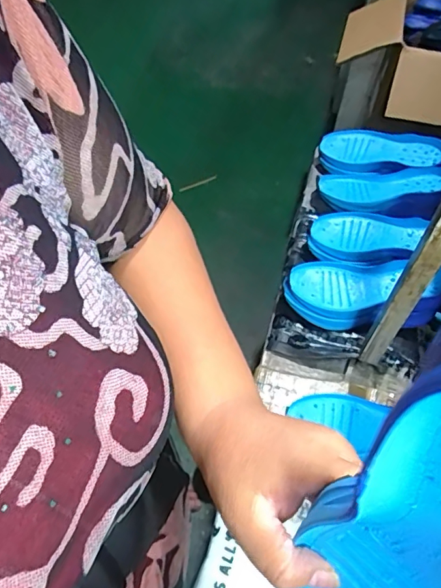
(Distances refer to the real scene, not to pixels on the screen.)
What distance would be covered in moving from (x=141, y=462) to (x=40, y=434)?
0.058 m

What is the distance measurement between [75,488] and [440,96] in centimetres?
129.9

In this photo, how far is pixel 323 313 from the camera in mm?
717

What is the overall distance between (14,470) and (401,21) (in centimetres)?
150.1

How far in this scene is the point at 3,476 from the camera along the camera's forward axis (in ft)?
0.575

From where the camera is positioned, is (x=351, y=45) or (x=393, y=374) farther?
(x=351, y=45)

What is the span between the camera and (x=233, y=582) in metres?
0.522

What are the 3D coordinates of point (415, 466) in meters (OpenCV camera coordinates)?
(0.059, 0.053, 0.141)

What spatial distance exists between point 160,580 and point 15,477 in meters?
0.194

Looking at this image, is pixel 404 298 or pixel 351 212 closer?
pixel 404 298

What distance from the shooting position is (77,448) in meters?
0.198

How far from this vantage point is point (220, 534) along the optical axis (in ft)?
1.802

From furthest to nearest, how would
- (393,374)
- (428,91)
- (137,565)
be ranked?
(428,91)
(393,374)
(137,565)

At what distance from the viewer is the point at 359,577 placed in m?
0.209

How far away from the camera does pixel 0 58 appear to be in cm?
19.0

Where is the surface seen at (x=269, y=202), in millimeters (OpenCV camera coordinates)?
(222, -418, 2148)

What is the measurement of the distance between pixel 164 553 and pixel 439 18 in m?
1.461

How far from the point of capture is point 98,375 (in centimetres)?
20.7

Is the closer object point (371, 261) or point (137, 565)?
point (137, 565)

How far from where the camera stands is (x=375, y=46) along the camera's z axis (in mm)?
1247

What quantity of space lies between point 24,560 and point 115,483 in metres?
0.047

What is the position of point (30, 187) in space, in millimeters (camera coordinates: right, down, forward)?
(-77, -43, 191)

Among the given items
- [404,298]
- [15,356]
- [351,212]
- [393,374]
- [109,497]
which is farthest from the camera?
[351,212]
